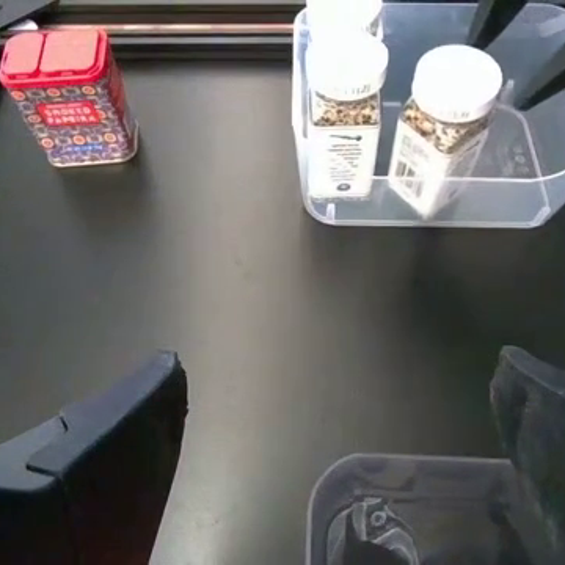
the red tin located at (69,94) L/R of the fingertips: left
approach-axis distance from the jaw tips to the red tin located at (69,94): 25.7 centimeters
